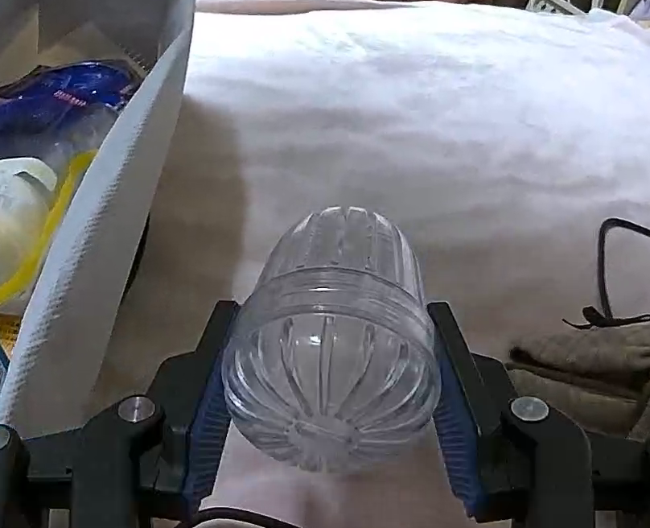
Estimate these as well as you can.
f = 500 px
[INFO] the spot at pixel (199, 225) to the spot at pixel (491, 229) straight line (cm): 15.3
[INFO] blue wrapper in view: yes
[INFO] closest between the grey storage box at (97, 219) and the spot at pixel (179, 216): grey storage box at (97, 219)
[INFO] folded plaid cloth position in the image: folded plaid cloth not found
[INFO] viewer distance to the spot at pixel (49, 22) (cm): 25.0
